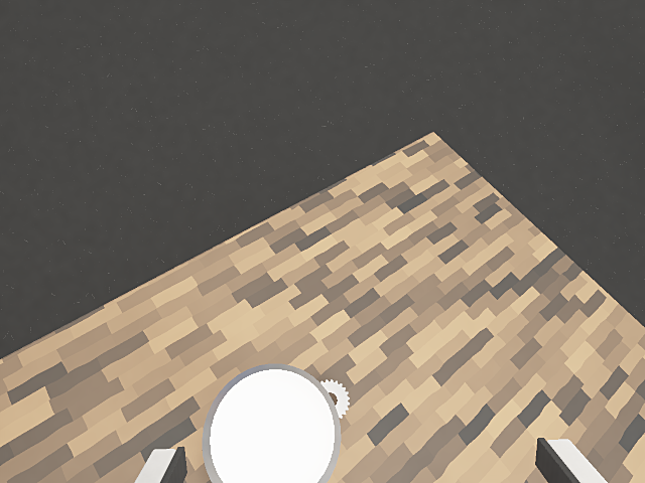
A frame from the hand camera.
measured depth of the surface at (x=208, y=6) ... 1.79 m.
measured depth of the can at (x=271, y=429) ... 0.19 m.
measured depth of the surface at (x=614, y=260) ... 1.41 m.
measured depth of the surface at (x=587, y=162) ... 1.65 m.
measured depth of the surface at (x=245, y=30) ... 1.74 m.
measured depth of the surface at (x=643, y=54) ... 2.16 m.
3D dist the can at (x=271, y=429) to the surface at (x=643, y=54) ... 2.85 m.
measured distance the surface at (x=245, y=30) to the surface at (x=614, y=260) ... 1.70 m.
